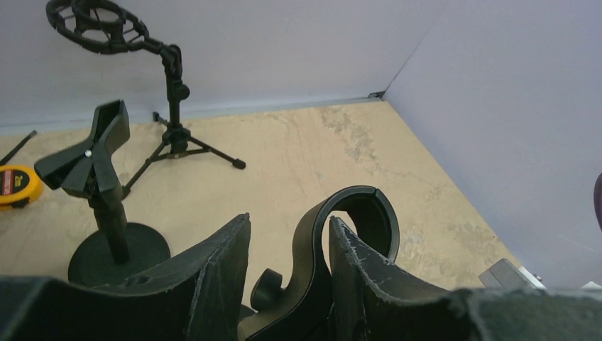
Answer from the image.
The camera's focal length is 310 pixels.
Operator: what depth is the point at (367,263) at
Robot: Roughly 8.9 centimetres.
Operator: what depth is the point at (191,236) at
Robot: Roughly 43.3 centimetres.
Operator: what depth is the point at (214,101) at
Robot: Roughly 60.0 centimetres.
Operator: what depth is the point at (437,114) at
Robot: Roughly 75.4 centimetres.
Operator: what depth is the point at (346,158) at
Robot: Roughly 64.5 centimetres.
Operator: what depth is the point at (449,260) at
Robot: Roughly 57.0 centimetres.
